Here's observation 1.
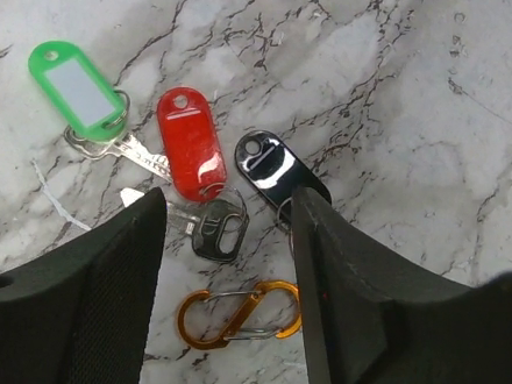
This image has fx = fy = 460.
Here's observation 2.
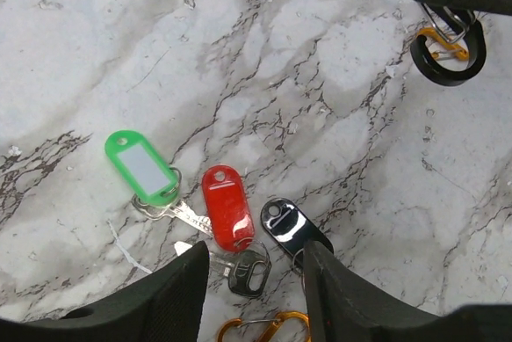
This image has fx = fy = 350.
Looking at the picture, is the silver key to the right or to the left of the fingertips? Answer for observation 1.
left
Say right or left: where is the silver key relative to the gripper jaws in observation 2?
left
